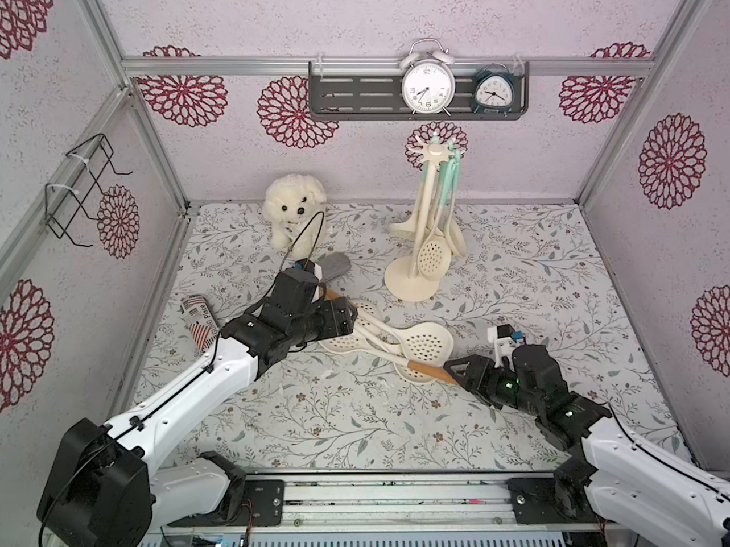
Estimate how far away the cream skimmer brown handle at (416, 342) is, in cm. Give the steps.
Actual size ≈ 9.6 cm
Endpoints: (416, 319), (416, 364)
Apparent size = 364 - 319 = 45 px
Focal length ≈ 420 px
Depth = focal length × actual size / apparent size = 420 × 9.6 / 45 = 89.6 cm
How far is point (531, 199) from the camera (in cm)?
126.4
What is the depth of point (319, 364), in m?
0.926
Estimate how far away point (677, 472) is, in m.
0.500
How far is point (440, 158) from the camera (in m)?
0.753
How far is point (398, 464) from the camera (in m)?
0.800
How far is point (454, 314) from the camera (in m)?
1.006
